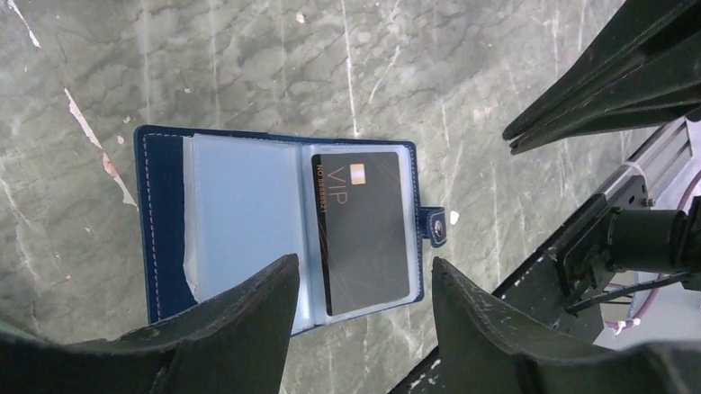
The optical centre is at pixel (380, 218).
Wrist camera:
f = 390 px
Measured from the camera, what are the coordinates of the black credit card along x right, y up, z backward? Please use m.
(-0.013, 0.022, -0.212)
